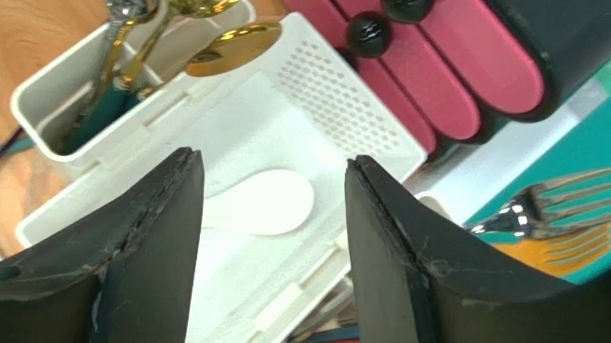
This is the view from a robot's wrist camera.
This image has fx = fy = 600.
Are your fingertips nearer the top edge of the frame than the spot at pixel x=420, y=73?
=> No.
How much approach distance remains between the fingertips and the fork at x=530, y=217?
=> Looks like 2.1 inches.
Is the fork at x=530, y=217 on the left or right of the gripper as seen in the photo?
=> Right, that's it.
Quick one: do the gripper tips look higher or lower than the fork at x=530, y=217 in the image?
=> The gripper tips are higher in the image.
